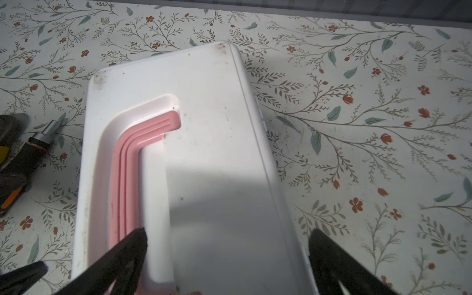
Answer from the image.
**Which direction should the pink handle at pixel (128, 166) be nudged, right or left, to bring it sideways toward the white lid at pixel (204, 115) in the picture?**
right

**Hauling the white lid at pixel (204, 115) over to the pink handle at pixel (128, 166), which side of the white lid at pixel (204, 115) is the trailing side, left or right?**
right

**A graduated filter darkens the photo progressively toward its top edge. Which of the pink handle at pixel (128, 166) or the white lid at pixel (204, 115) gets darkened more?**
the white lid

